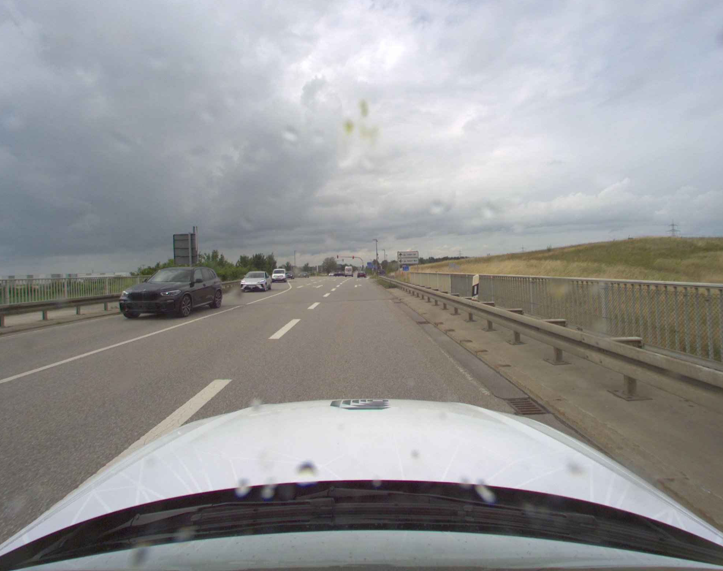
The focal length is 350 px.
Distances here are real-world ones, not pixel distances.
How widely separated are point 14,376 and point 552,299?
29.6ft

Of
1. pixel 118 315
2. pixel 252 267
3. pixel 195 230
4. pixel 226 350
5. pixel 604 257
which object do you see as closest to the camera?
pixel 226 350

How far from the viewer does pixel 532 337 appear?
5190 millimetres

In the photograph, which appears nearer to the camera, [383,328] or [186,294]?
[383,328]

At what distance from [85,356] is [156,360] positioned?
5.22ft

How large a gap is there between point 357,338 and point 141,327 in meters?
6.55

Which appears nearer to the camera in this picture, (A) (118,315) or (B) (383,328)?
(B) (383,328)

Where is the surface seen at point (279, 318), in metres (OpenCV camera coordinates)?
(-2.63, 1.03, 11.32)

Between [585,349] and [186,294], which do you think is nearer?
[585,349]

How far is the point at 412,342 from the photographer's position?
733cm

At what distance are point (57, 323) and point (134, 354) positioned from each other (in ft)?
20.6

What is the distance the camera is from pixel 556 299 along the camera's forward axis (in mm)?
6800

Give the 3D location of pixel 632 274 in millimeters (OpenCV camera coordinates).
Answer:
(26615, -1138, 35329)

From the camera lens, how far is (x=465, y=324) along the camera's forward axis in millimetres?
8734

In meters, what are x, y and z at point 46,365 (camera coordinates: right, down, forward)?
(-5.24, 1.30, 5.87)

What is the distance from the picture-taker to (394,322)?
10143 millimetres

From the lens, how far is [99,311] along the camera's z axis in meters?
14.1

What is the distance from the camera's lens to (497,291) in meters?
9.69

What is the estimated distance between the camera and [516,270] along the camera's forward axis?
3615 centimetres

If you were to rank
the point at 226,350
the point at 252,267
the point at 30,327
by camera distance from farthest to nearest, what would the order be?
the point at 252,267
the point at 30,327
the point at 226,350

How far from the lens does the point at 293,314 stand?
1242cm

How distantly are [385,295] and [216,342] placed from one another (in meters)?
13.9

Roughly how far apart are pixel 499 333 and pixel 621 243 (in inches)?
2830
